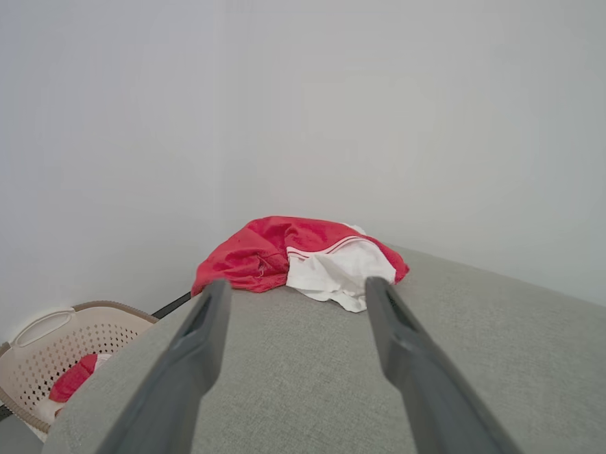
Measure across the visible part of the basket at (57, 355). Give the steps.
True size ≈ 24.2 cm
Endpoints: (7, 408), (109, 301)
Apparent size = √((109 − 7)² + (408 − 301)²) = 148 px
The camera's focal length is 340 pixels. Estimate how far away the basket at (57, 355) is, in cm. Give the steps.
Depth = focal length × true size ÷ apparent size = 340 × 24.2 ÷ 148 = 55.6 cm
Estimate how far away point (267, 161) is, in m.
0.746
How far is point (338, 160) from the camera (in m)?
0.676
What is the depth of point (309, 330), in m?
0.339
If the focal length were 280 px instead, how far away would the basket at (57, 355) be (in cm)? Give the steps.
Depth = focal length × true size ÷ apparent size = 280 × 24.2 ÷ 148 = 45.8 cm
